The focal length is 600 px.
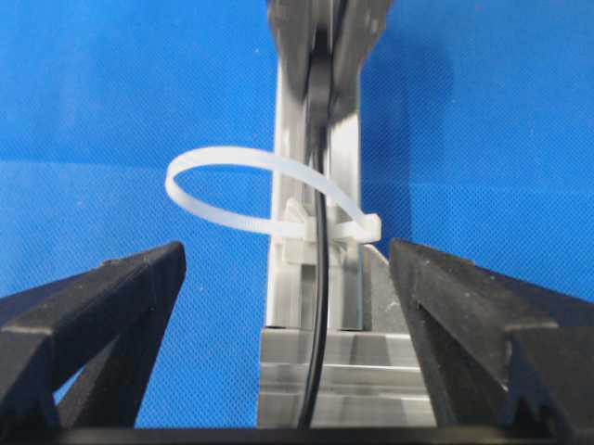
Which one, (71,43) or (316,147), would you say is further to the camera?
(71,43)

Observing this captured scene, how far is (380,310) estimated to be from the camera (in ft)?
0.613

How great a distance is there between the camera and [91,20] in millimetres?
256

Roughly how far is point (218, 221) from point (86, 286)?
0.244ft

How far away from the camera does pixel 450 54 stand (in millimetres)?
251

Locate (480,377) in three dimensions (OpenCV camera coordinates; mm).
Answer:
(38, 30, 122)

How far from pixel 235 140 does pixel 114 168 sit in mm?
47

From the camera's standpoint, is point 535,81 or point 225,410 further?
point 535,81

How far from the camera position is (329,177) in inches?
7.95

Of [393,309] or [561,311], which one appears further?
[393,309]

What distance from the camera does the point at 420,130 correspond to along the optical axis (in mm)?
237

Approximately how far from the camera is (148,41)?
0.252 meters

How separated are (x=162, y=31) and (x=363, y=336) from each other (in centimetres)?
15.7

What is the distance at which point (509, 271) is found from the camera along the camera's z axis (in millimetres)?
216

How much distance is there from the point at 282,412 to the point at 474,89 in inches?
6.00

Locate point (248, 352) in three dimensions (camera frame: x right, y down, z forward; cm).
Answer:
(-1.5, 4.1, 20.5)

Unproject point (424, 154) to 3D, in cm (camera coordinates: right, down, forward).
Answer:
(5.1, -3.0, 23.3)

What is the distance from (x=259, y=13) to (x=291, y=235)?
0.120m

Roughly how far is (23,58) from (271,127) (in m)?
0.107

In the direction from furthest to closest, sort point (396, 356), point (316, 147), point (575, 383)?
point (316, 147) > point (396, 356) > point (575, 383)

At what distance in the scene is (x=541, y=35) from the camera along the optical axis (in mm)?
255

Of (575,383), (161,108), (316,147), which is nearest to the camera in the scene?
(575,383)

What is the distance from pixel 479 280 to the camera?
0.356ft
